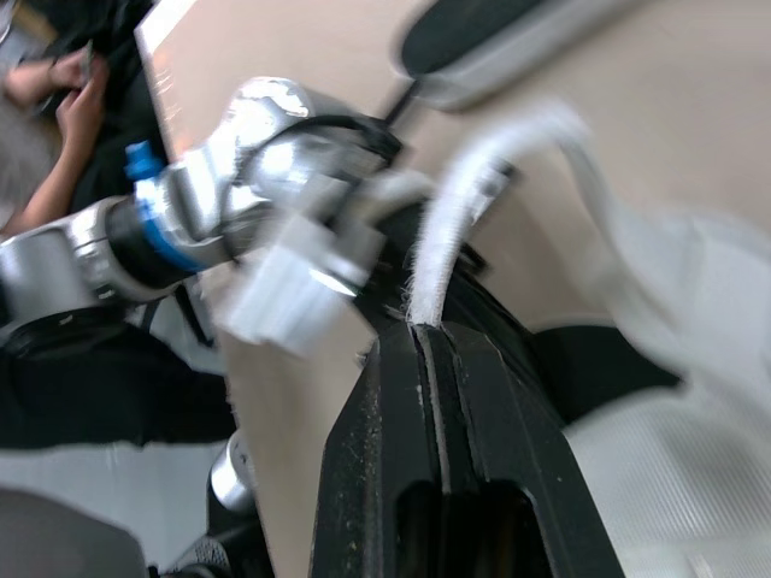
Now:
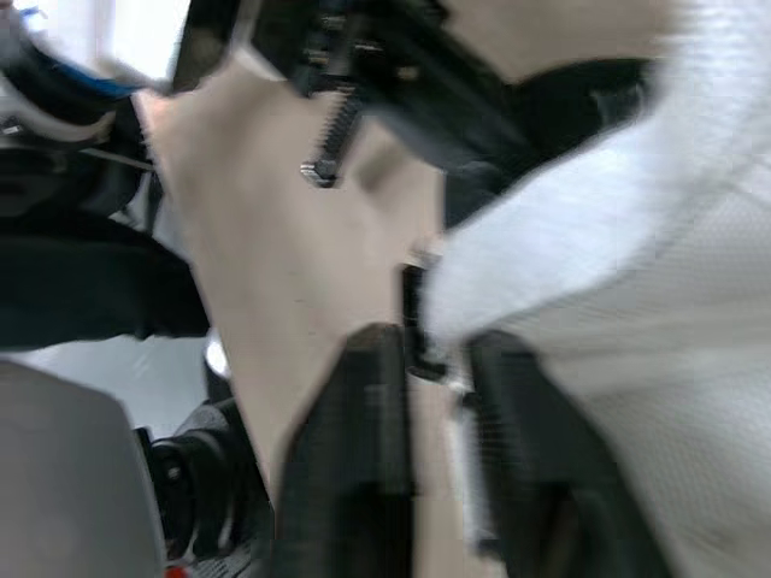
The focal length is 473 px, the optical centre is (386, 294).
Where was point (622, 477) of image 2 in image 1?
on the gripper
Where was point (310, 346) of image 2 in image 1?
hidden
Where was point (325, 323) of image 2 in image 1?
hidden
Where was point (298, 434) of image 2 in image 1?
on the gripper
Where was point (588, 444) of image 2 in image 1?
on the gripper
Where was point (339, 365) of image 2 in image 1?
on the gripper
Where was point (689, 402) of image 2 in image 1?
out of view
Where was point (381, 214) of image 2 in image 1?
hidden
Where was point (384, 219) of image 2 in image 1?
hidden
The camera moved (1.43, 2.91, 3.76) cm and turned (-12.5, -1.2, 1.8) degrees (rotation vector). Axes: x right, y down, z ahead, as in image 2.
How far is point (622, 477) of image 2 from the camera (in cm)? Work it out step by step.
In image 1: it moves with the camera, so can't triangulate
Depth ≈ 6.3 cm
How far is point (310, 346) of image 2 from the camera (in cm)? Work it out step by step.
In image 1: hidden, so can't triangulate
Depth ≈ 24.5 cm
